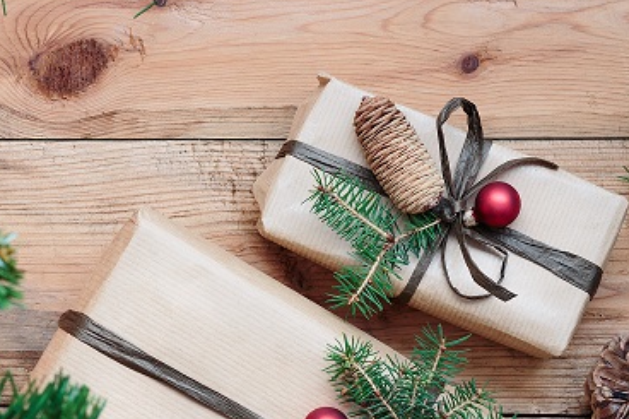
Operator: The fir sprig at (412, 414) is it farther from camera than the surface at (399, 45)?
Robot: No.
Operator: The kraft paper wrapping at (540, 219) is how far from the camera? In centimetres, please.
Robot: That's 64.8 cm.
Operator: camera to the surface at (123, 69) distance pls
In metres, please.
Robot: 0.696 m or so.
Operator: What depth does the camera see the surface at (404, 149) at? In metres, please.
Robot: The depth is 0.631 m.
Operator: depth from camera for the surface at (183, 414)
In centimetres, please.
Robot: It's 61.9 cm away.
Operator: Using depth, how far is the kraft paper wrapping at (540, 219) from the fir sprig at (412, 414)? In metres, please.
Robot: Straight line: 0.113 m.
